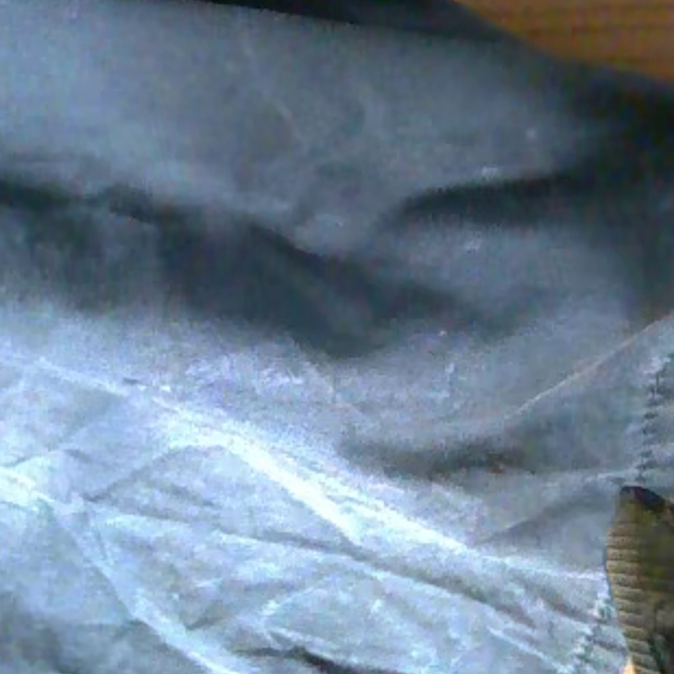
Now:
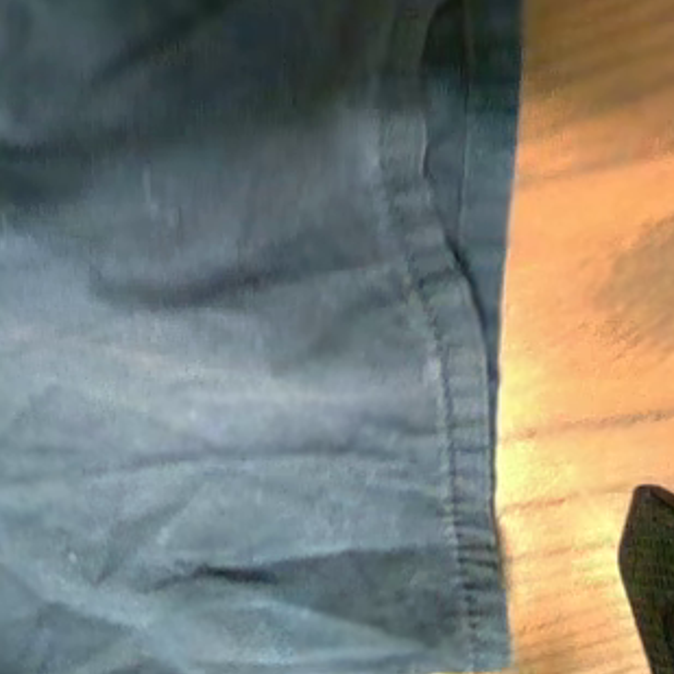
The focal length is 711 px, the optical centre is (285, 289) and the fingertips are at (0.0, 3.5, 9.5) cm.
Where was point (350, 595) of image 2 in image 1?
out of view
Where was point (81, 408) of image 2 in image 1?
[236, 471]
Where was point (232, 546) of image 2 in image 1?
[334, 640]
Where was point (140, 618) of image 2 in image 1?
[222, 669]
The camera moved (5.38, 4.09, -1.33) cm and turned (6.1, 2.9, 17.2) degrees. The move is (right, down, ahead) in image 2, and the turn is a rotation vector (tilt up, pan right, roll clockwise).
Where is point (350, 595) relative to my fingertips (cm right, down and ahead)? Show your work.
Match in image 1: out of view, so can't triangulate
Estimated depth ≈ 21.1 cm
Right of the camera = (x − centre x) × depth ÷ focal length = (350 − 285) × 21.1 ÷ 711 = 1.9 cm
Down from the camera = (y − centre y) × depth ÷ focal length = (595 − 289) × 21.1 ÷ 711 = 9.1 cm
From the fingertips = (right, down, depth) − fingertips = (1.9, 9.1, 21.1) − (0.0, 3.5, 9.5) = (1.9, 5.6, 11.6) cm
Between the fingers? no
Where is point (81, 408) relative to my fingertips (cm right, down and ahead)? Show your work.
Match in image 1: (236, 471)
Lens distortion: small
Corrected for the turn = (236, 471) rotated by (-6.1, -2.9, -17.2) degrees = (268, 566)
Shift in x = 268 − 81 = 187 px
Pixels from centre = 268 − 285 = -17 px
Depth = (focal length × move right − pixels from centre × move ahead) ÷ shift = (711 × 5.38 − (-17) × (-1.33)) ÷ 187 = (3825.18 − 22.61) ÷ 187 = 3802.57 ÷ 187 = 20.3 cm
Right of the camera = (x − centre x) × depth ÷ focal length = (81 − 285) × 20.3 ÷ 711 = -5.8 cm
Down from the camera = (y − centre y) × depth ÷ focal length = (408 − 289) × 20.3 ÷ 711 = 3.4 cm
From the fingertips = (right, down, depth) − fingertips = (-5.8, 3.4, 20.3) − (0.0, 3.5, 9.5) = (-5.8, -0.1, 10.8) cm
Between the fingers? no
